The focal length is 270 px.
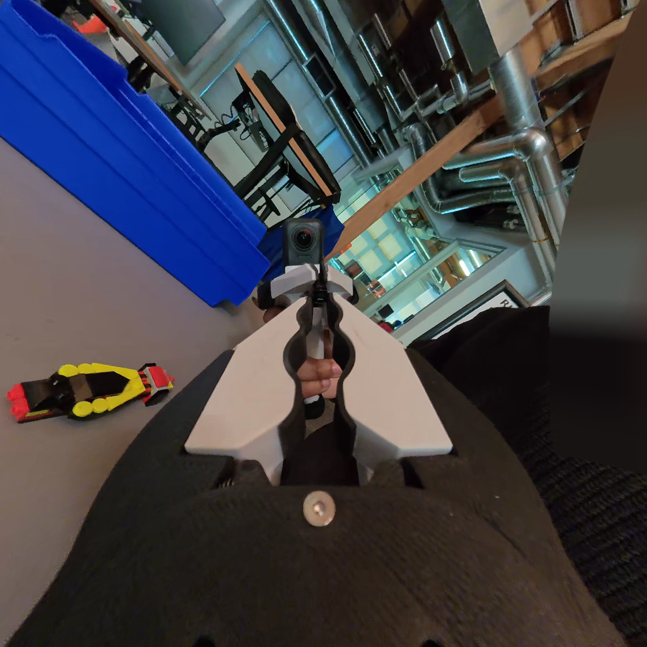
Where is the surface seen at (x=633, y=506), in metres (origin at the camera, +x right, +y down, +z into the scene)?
(0.162, 0.096, 0.142)

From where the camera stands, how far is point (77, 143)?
251 mm

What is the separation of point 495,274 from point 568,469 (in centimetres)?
322.2

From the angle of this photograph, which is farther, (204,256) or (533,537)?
(204,256)

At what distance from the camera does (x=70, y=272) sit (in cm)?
21.2

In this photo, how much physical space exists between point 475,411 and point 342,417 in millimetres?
36

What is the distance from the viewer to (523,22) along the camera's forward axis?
183.7cm

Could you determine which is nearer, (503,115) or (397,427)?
(397,427)

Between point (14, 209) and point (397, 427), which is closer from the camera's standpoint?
point (397, 427)

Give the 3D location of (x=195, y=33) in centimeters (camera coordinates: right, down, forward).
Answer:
(-200.1, -453.2, 424.8)

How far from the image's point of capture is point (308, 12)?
155.32 inches

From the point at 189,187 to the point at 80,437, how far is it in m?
0.241

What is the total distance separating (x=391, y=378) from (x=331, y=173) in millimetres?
1671

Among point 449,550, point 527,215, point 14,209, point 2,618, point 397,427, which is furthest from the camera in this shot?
point 527,215

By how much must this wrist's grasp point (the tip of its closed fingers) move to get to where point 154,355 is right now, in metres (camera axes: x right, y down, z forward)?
(-0.142, 0.041, 0.075)

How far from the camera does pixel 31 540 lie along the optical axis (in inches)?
4.35

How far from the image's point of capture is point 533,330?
28.4 centimetres

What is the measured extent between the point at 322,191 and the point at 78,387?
1598 millimetres

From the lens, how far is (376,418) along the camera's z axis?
71mm

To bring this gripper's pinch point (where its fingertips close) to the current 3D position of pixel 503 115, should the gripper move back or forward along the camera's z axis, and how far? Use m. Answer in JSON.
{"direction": "forward", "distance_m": 2.300}

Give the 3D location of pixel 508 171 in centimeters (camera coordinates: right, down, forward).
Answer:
(157.1, -128.8, 230.2)

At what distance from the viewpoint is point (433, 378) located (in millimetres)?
84

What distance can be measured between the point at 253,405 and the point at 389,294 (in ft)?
13.837

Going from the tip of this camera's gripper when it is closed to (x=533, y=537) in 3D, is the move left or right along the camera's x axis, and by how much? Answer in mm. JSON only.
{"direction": "right", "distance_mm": 39}

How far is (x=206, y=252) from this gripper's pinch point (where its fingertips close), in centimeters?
22.7

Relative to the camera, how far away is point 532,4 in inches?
85.81

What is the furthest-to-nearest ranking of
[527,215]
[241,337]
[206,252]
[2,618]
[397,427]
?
[527,215] → [241,337] → [206,252] → [2,618] → [397,427]
